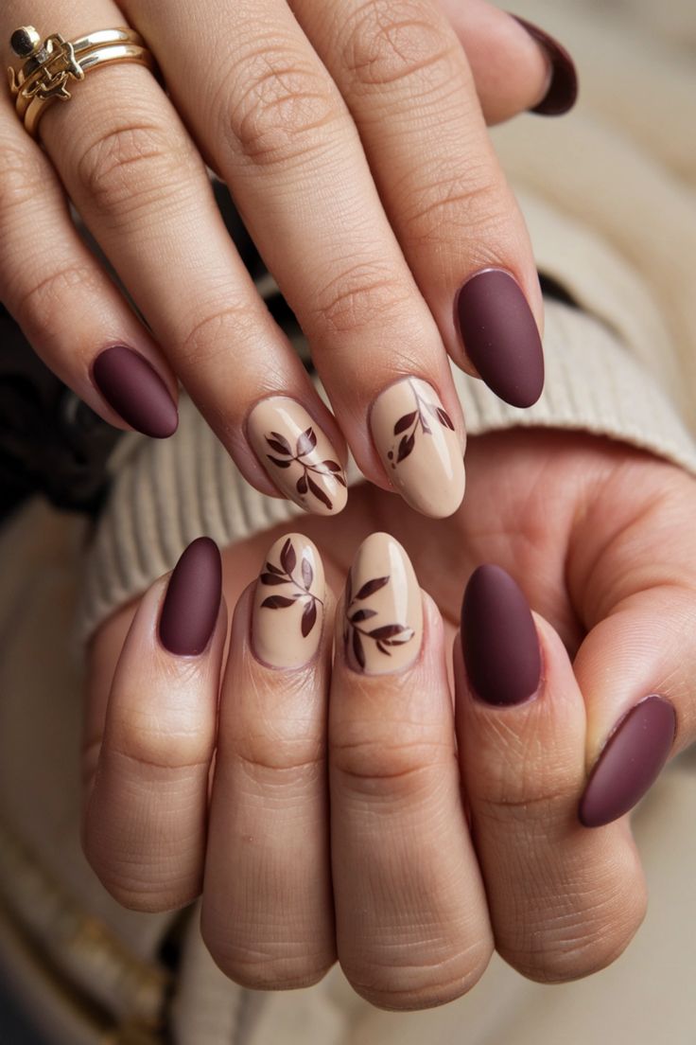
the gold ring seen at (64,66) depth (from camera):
18.9 cm
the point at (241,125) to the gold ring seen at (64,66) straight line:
2.5 cm
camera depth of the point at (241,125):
18.8 cm
